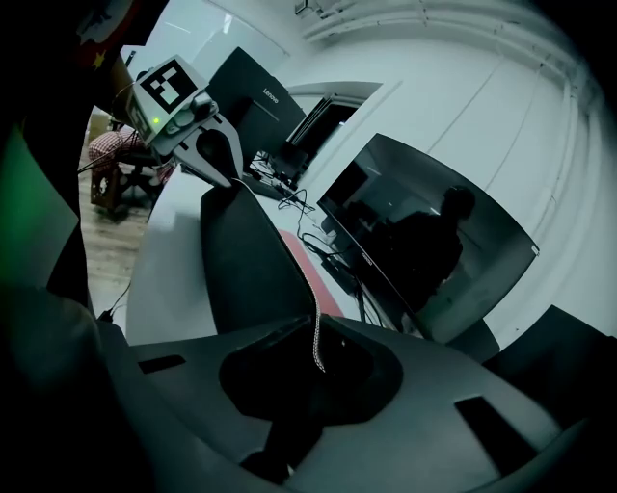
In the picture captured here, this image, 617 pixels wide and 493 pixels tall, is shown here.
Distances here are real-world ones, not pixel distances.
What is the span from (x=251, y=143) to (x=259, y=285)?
2.381 ft

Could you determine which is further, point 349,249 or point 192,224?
point 349,249

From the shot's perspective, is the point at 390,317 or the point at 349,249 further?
the point at 349,249

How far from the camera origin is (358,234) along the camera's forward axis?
0.44m

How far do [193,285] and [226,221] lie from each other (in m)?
0.10

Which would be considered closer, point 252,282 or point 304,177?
point 252,282

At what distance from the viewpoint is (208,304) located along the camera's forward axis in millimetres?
161

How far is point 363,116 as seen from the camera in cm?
71.0

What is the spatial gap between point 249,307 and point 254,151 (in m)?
0.76

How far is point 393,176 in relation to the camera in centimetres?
38.9

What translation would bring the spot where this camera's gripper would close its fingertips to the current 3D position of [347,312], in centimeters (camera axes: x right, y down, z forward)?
(9.0, 11.9, 24.2)

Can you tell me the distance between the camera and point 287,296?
0.389ft

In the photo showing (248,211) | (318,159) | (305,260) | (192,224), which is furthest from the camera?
(318,159)

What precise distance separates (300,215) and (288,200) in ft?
0.39

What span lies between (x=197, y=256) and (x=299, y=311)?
199mm

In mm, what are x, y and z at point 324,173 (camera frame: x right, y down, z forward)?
(59, -451, 864)

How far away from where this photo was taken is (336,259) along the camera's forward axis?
49.8cm

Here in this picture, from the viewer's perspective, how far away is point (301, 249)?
436 mm

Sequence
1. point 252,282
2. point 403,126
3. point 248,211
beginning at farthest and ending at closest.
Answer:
point 403,126
point 248,211
point 252,282

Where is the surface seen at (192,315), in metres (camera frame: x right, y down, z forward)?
(-0.150, 0.086, 0.136)

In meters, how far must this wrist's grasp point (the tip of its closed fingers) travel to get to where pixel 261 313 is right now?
0.05

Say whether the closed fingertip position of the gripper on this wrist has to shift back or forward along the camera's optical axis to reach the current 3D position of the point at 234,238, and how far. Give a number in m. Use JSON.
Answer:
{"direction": "forward", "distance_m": 0.050}

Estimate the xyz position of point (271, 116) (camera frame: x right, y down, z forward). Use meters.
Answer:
(-0.199, -0.590, 0.520)

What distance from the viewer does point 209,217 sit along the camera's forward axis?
198 millimetres

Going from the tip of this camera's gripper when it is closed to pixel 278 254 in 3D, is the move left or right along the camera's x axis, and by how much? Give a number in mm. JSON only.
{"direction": "left", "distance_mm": 27}

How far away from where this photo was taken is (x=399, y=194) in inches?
14.72

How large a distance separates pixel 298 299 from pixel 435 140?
86.5 centimetres
